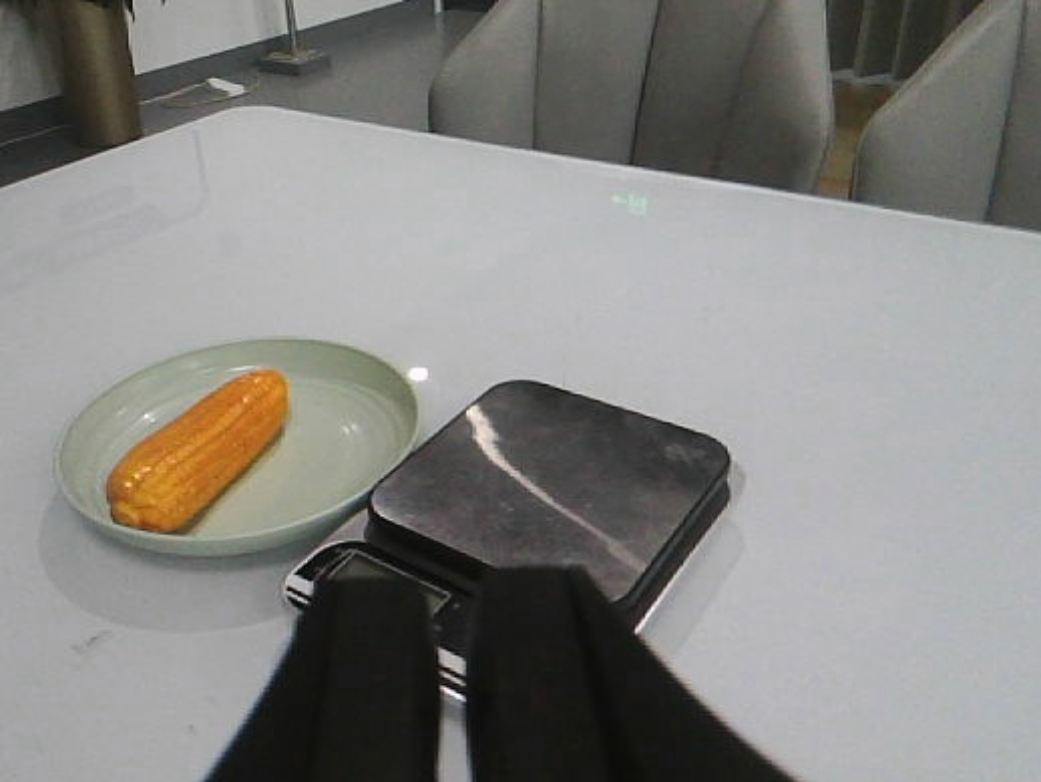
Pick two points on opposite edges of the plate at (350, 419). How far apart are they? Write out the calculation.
True span ≈ 19.3 cm
Edge pixels: (60, 481), (417, 414)
Span in the image = √((417 − 60)² + (481 − 414)²) = 363 px
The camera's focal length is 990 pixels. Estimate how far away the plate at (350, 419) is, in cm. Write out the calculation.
Depth = focal length × true span / span in the image = 990 × 19.3 / 363 = 52.6 cm
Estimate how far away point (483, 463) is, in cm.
48.6
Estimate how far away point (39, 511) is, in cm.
53.6
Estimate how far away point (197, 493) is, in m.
0.496
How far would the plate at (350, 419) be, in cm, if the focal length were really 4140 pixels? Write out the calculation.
Depth = focal length × true span / span in the image = 4140 × 19.3 / 363 = 220.1 cm
